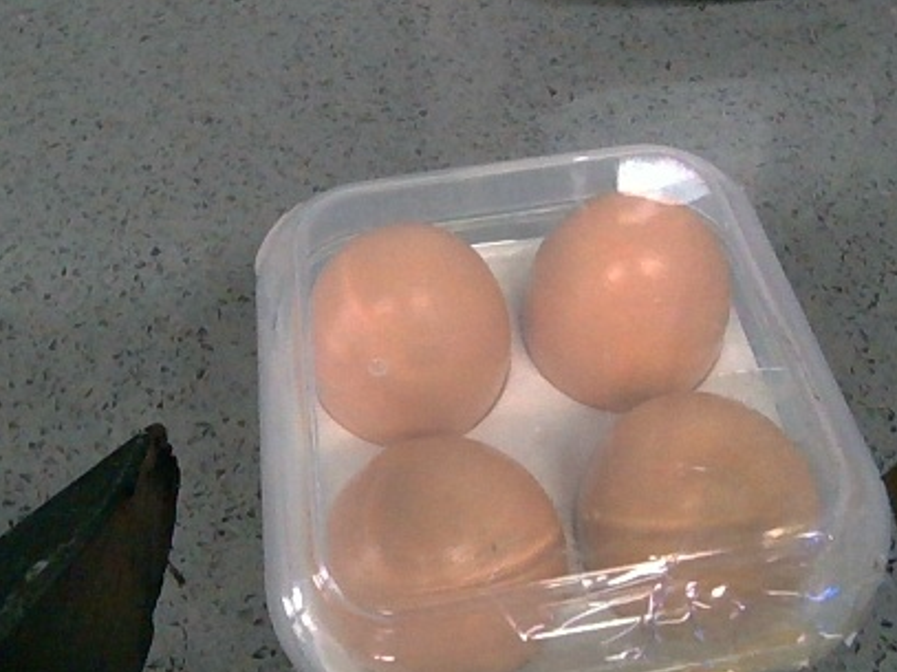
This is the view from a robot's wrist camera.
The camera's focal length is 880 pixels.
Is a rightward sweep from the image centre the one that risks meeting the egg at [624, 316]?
Yes.
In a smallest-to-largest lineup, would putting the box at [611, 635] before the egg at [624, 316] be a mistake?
Yes.
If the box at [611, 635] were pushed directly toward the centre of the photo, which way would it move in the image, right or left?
Left.
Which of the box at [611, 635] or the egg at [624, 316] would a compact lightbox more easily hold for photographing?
The egg.
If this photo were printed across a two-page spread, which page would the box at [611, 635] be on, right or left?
Right.
